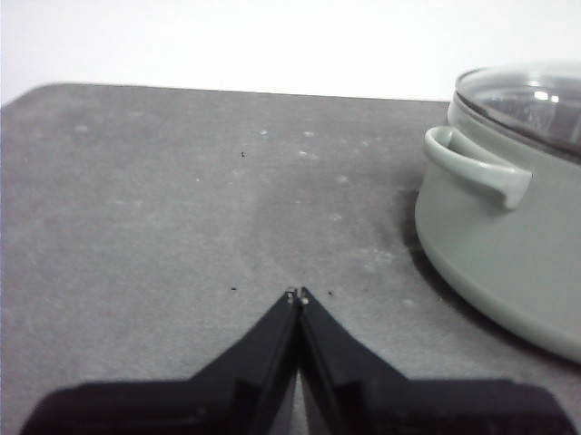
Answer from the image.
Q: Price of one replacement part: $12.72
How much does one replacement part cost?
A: One replacement part costs $12.72.
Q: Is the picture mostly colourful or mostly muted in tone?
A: The picture is mostly muted, with greyish tones.
Q: What's the depth of the point at [508, 263] in this frame?
A: 25.3 cm.
Q: what is distance of the spot at [239, 118] to the camera
A: 62.5 cm.
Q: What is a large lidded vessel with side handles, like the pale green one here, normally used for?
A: It is normally used for cooking food such as soups and stews.
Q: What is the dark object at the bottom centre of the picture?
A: The robot's gripper
